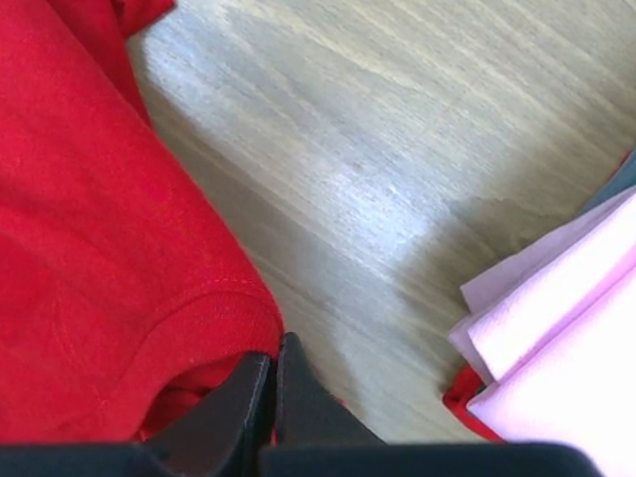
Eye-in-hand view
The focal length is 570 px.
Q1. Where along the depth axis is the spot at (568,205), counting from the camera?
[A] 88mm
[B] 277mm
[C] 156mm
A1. [B] 277mm

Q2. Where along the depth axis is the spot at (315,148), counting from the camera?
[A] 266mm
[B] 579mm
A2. [A] 266mm

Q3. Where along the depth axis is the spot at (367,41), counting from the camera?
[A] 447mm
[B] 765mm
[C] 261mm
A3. [C] 261mm

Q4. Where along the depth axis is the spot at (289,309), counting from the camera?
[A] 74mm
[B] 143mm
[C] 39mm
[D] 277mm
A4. [D] 277mm

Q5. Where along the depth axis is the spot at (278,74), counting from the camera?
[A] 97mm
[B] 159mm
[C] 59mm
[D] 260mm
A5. [D] 260mm

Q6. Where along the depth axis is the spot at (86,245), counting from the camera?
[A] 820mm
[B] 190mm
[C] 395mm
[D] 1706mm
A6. [B] 190mm

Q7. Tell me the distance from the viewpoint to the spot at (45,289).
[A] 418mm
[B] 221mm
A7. [B] 221mm

